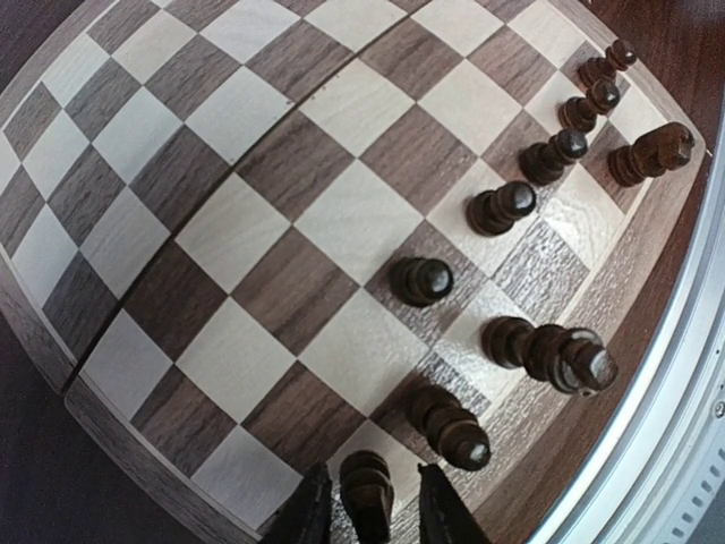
Tell me how far it is between point x=156, y=274 and point x=441, y=186. Use mm. Reply in plain English.
Somewhere around 100 millimetres.
distance from camera to point x=679, y=181 in mm? Reply in plain English.
133 millimetres, roughly.
Less than 60 millimetres between the lens and point x=211, y=211? True or false?
False.
How much distance separates the camera from point x=442, y=58 in mm? Reply in plain English.
126 millimetres from the camera.
